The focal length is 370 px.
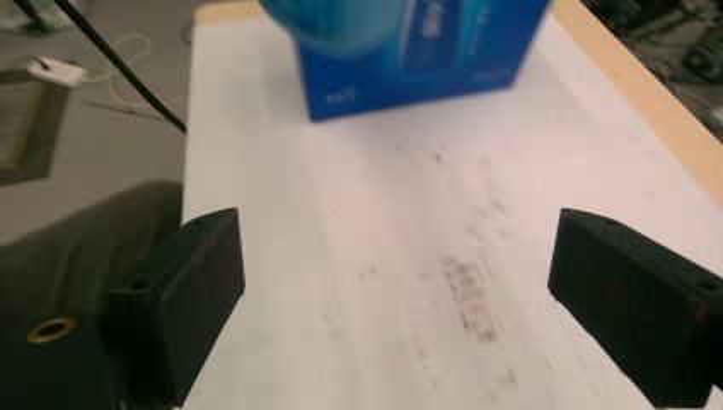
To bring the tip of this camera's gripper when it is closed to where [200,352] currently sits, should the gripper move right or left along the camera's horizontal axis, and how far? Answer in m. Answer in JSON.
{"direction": "left", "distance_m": 0.042}

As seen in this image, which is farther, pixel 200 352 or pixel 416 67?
pixel 416 67

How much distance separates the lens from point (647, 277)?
70 mm

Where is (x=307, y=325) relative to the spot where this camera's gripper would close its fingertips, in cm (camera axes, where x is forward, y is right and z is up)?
(18.2, -5.1, -9.0)

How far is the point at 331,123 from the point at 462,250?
19.7cm

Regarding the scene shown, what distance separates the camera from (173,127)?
133.1 cm

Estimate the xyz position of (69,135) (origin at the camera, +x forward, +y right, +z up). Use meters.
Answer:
(1.306, -1.037, 0.243)

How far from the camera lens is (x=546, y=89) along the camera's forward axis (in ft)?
1.453

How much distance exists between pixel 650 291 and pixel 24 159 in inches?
66.34

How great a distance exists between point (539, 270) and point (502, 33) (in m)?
0.234

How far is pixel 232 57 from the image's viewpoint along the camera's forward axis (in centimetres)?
47.9

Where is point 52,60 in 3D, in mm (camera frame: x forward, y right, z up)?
(1502, -1261, 586)

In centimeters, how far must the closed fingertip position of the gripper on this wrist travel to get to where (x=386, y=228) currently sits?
23.0

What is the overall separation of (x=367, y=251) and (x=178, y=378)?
0.265m

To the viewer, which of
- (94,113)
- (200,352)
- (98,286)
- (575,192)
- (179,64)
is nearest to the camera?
(200,352)

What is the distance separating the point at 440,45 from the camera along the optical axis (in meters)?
0.365

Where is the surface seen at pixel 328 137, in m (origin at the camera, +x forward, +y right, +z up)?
(0.402, -0.035, 0.072)

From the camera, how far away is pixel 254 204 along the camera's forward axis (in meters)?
0.357

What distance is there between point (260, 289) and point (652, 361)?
0.924 feet

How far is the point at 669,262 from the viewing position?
0.232 ft

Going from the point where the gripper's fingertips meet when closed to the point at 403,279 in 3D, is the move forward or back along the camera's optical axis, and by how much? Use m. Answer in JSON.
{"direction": "forward", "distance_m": 0.203}

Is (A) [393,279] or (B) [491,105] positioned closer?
(A) [393,279]

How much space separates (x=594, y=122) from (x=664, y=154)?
7.5 cm

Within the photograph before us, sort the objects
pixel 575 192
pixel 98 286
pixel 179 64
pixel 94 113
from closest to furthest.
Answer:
pixel 575 192 → pixel 98 286 → pixel 94 113 → pixel 179 64

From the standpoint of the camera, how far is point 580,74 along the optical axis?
458 millimetres

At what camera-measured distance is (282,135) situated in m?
0.403

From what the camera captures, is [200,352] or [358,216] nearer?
[200,352]
